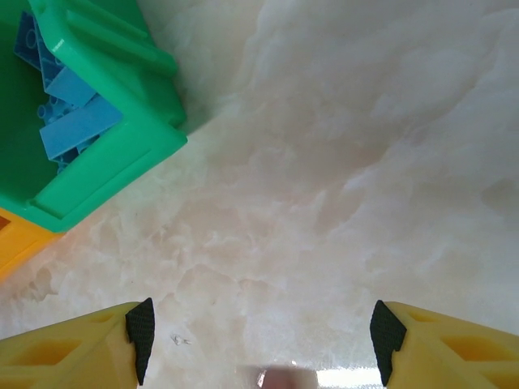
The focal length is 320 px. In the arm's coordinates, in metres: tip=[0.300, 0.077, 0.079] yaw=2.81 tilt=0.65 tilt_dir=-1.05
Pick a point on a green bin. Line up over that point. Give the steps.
Green bin: pixel (100, 38)
Where the gripper would land: (333, 265)
Gap right in the picture ≈ -0.084 m
Gap up in the picture ≈ 0.103 m
Picture right, in the arm's axes = (cos(yaw), sin(yaw)) = (cos(2.81), sin(2.81)) = (-0.946, 0.326)
Picture up, in the arm's axes = (-sin(yaw), cos(yaw)) = (-0.326, -0.946)
Move = gap right · picture right + gap up · picture up = -0.084 · (-0.946, 0.326) + 0.103 · (-0.326, -0.946) = (0.046, -0.125) m
Goal = tip + move = (0.300, 0.077) + (0.046, -0.125) = (0.346, -0.048) m
Distance to move = √(0.046² + (-0.125)²) = 0.133 m
Lined up already (within 0.02 m)? 0.133 ≥ 0.02, so no
